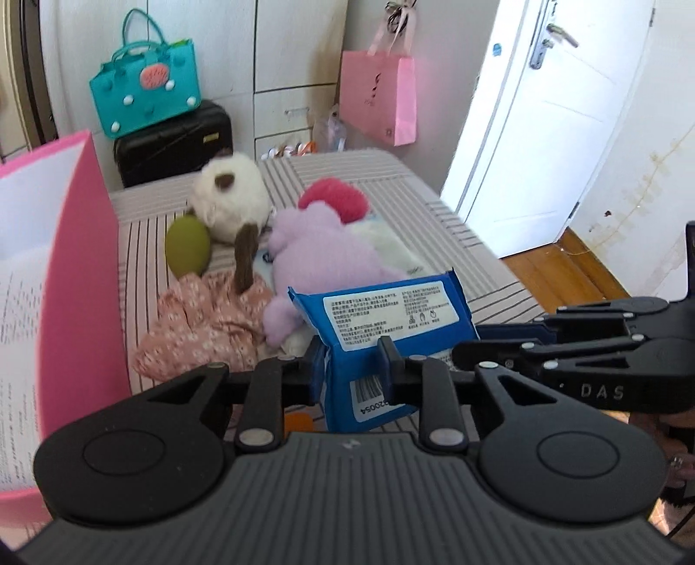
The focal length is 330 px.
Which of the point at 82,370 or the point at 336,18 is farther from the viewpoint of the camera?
the point at 336,18

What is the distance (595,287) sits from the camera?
4.112ft

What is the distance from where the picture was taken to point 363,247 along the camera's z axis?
8.60 inches

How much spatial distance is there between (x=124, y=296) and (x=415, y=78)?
2.699 feet

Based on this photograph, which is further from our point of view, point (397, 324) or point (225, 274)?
point (225, 274)

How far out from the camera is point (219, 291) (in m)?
0.207

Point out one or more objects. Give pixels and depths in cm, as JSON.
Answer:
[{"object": "striped bed", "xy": [452, 226], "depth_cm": 33.3}]

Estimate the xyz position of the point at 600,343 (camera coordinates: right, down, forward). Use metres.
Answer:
(0.121, 0.036, 0.118)

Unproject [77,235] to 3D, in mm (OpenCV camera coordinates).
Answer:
(-162, -20, 142)

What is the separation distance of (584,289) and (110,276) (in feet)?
5.421

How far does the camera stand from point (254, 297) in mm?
205

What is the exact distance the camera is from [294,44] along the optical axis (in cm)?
88.7

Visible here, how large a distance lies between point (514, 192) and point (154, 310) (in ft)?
3.514

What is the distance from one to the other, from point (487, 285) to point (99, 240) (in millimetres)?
330

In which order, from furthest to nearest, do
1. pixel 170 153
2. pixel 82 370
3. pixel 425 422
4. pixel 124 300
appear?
pixel 170 153
pixel 124 300
pixel 82 370
pixel 425 422

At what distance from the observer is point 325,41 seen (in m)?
0.933

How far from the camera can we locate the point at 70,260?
0.412ft

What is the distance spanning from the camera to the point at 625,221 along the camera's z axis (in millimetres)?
1056
